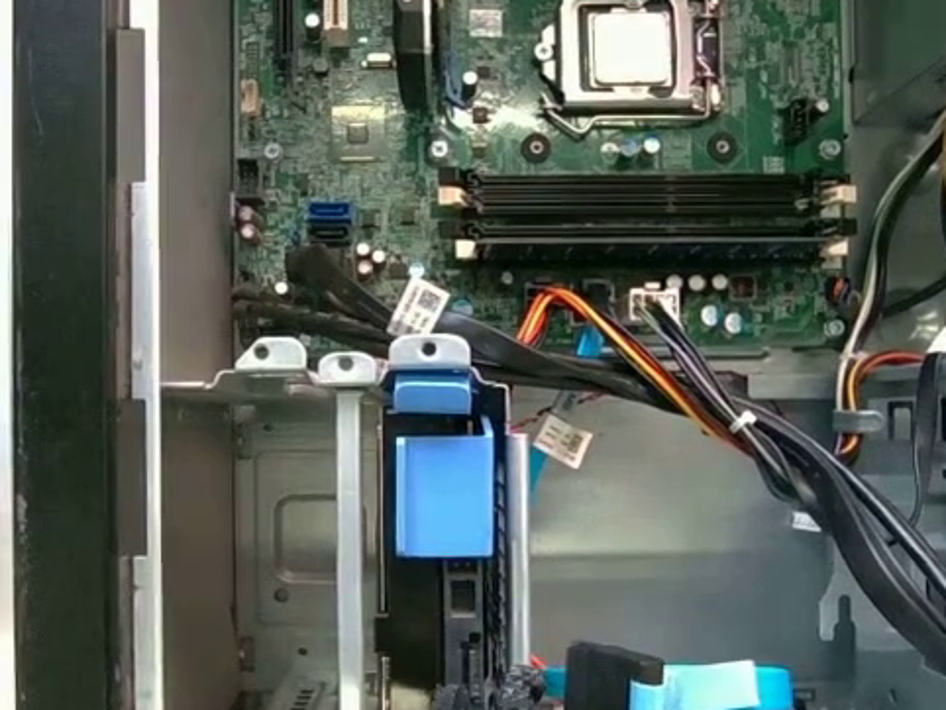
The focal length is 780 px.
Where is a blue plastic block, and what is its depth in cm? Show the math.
Pixel: (442, 469)
Endpoints: (444, 438), (444, 557)
Size in pixels = 557 − 438 = 119 px
Real size ≈ 2.6 cm
Depth = focal length × real size ÷ size in pixels = 780 × 2.6 ÷ 119 = 17.0 cm
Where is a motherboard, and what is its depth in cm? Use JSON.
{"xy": [495, 116], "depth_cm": 30.9}
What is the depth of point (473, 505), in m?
0.17
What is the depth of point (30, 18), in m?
0.15
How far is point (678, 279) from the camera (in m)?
0.30
